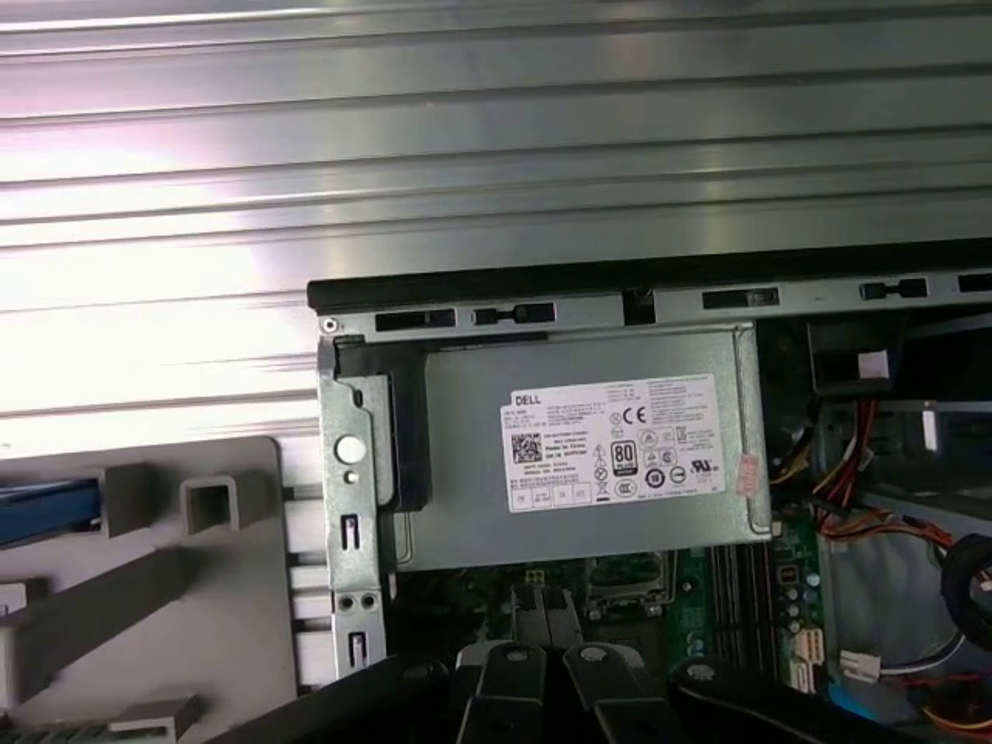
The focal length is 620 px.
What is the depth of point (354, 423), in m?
0.200
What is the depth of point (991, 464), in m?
0.365
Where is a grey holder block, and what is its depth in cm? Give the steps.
Pixel: (236, 499)
Edges: (180, 508), (269, 498)
Apparent size = √((269 - 180)² + (508 - 498)²) = 90 px
Physical size ≈ 4.9 cm
Distance from the camera = focal length · physical size / apparent size = 620 · 4.9 / 90 = 33.8 cm
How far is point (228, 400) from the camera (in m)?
0.371
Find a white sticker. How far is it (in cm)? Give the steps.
Pixel: (611, 442)
Edges: (503, 453), (719, 433)
Apparent size = √((719 - 503)² + (453 - 433)²) = 217 px
Physical size ≈ 7.7 cm
Distance from the camera = focal length · physical size / apparent size = 620 · 7.7 / 217 = 22.0 cm
